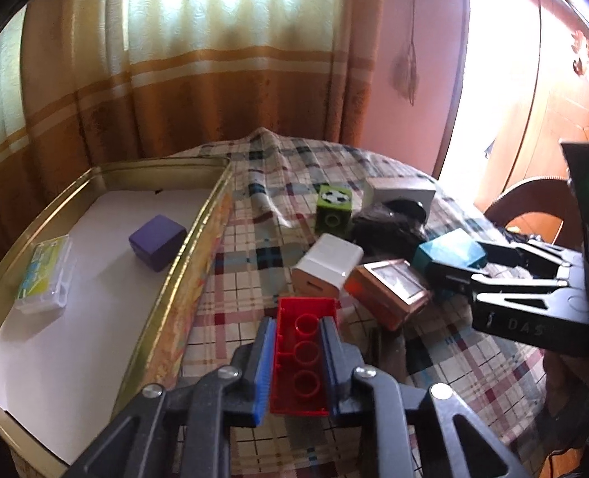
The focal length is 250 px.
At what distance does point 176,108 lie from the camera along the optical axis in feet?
1.730

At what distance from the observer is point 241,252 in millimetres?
209

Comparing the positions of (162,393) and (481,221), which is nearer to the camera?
(162,393)

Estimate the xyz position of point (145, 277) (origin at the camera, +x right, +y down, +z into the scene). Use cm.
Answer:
(-11.6, 2.7, 16.8)

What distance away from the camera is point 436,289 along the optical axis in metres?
0.162

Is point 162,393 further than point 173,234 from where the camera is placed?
No

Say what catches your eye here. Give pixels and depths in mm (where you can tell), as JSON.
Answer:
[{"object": "clear plastic case", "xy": [45, 275]}, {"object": "purple cube", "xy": [157, 242], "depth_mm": 170}, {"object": "red toy brick", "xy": [303, 354], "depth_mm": 109}, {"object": "gold tin", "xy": [205, 228], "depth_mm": 169}]

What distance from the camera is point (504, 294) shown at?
0.311ft

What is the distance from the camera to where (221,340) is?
0.479ft

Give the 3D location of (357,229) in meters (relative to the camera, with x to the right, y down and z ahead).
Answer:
(0.055, -0.009, 0.215)

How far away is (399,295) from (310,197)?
0.581 ft

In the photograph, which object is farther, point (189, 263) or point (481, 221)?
point (481, 221)

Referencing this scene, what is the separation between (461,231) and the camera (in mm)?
191

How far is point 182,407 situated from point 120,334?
0.109m

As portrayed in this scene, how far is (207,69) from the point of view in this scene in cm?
46.7

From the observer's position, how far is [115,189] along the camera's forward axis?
256mm

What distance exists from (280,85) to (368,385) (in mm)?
679

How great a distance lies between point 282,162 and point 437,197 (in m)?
0.215
